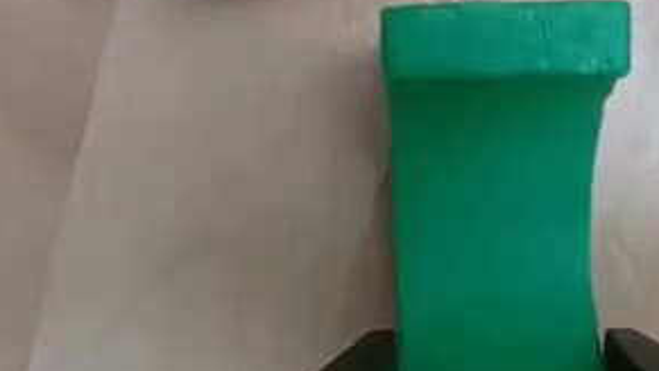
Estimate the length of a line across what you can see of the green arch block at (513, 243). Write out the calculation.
Actual span ~ 2.7 cm
Edge pixels: (395, 243), (589, 243)
Span in pixels = 589 - 395 = 194 px
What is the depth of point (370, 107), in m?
0.116
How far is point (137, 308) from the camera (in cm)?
11.9
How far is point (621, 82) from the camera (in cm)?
11.7
